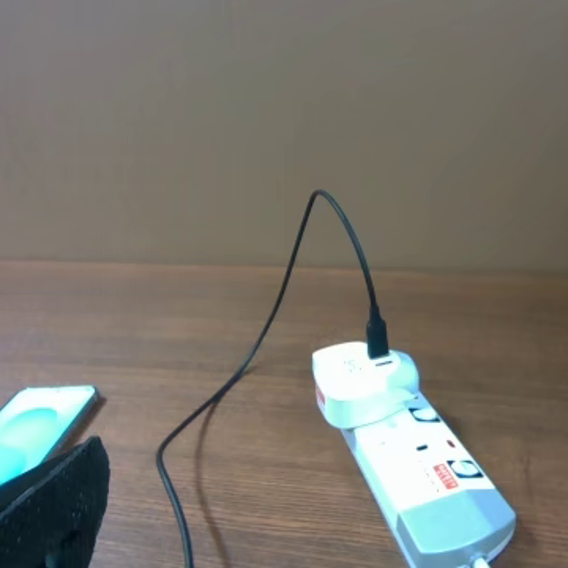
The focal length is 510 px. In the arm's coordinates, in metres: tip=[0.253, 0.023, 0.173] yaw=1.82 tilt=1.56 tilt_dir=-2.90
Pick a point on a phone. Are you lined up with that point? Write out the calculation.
Phone: at (21, 436)
Going straight down, the gripper lands: below the image
Error right in the image ≈ -0.247 m
Error up in the image ≈ 0.216 m
Image right, in the arm's axes = (cos(yaw), sin(yaw)) = (cos(1.82), sin(1.82)) = (-0.247, 0.969)
Image up, in the arm's axes = (-sin(yaw), cos(yaw)) = (-0.969, -0.247)
Move = error right × image right + error up × image up = -0.247 × (-0.247, 0.969) + 0.216 × (-0.969, -0.247) = (-0.148, -0.293) m
Target = tip + move = (0.253, 0.023) + (-0.148, -0.293) = (0.105, -0.270) m
Distance to move = √((-0.148)² + (-0.293)²) = 0.328 m
Lined up (within 0.02 m)? 0.328 ≥ 0.02, so no
